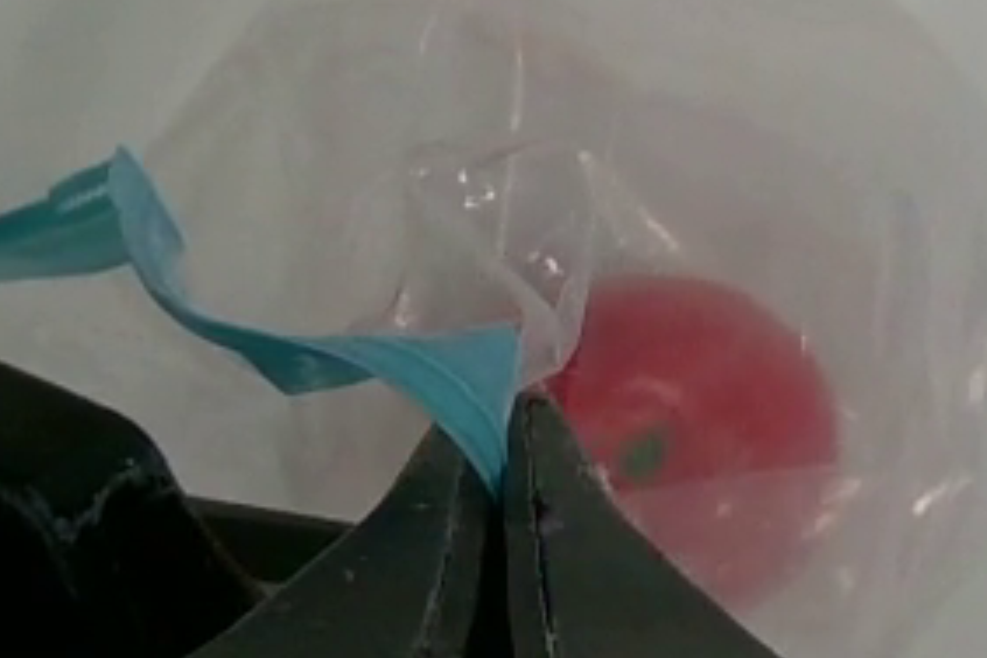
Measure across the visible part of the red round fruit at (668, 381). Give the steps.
True span ≈ 8.4 cm
Edges: (589, 302), (814, 527)
Span in the image = √((814 - 589)² + (527 - 302)²) = 318 px
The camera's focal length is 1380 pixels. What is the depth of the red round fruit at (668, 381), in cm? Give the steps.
Distance from the camera = focal length × true span / span in the image = 1380 × 8.4 / 318 = 36.5 cm
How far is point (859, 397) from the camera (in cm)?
36.3
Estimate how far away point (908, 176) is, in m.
0.37
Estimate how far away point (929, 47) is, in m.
0.37
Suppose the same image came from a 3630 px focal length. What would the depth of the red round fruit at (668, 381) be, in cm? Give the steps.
Distance from the camera = focal length × true span / span in the image = 3630 × 8.4 / 318 = 95.9 cm
